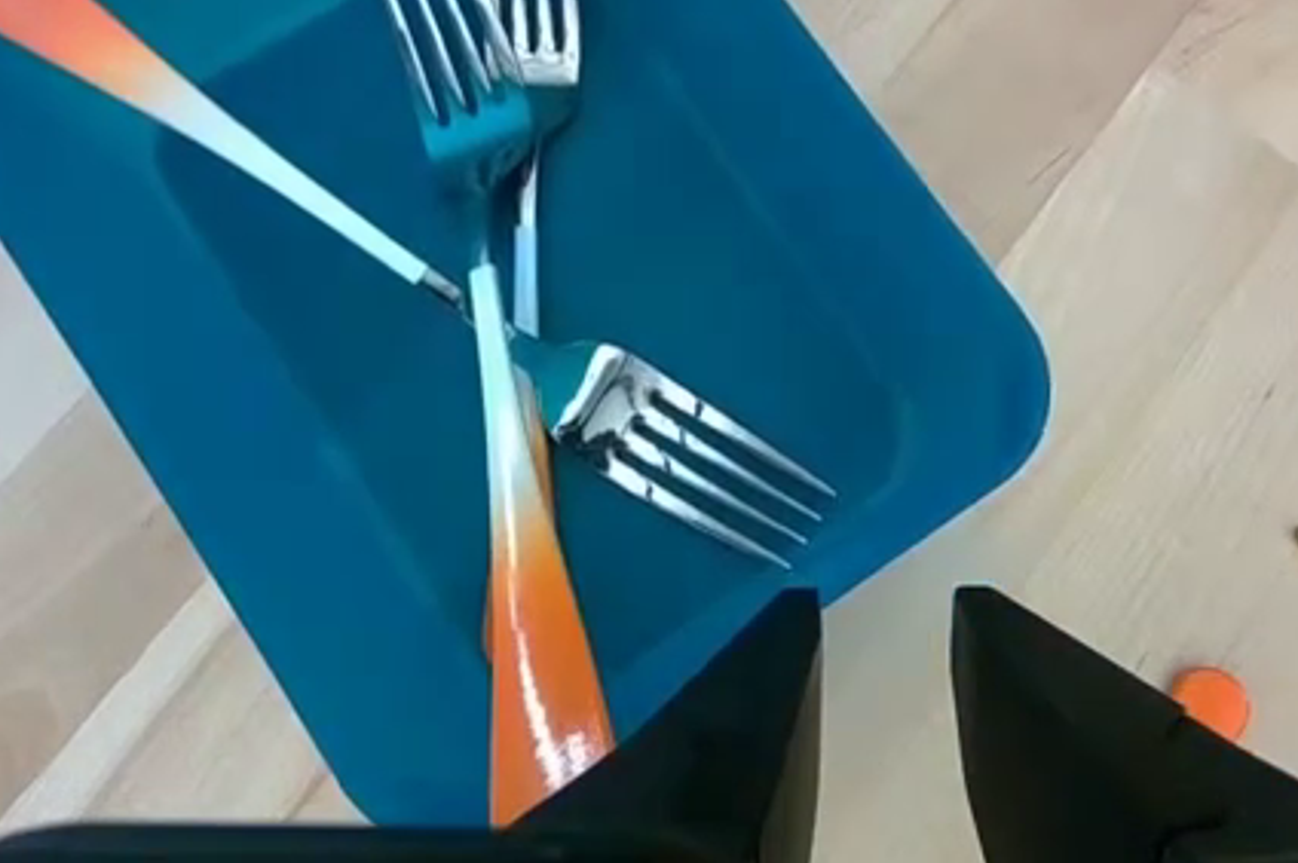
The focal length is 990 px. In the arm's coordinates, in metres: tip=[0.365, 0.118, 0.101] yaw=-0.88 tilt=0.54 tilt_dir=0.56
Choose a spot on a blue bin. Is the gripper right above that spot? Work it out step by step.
Blue bin: pixel (843, 231)
Where the gripper would land: (803, 633)
Offset right in the image: about 0.007 m
Offset up in the image: about 0.082 m
Image right, in the arm's axes = (cos(yaw), sin(yaw)) = (cos(-0.88), sin(-0.88)) = (0.637, -0.771)
Image up, in the arm's axes = (-sin(yaw), cos(yaw)) = (0.771, 0.637)
Move = offset right * image right + offset up * image up = 0.007 * (0.637, -0.771) + 0.082 * (0.771, 0.637) = (0.068, 0.047) m
New position = tip + move = (0.365, 0.118) + (0.068, 0.047) = (0.433, 0.165) m
Distance to move = sqrt(0.068^2 + 0.047^2) = 0.083 m
Lined up (within 0.02 m)? 0.083 >= 0.02, so no
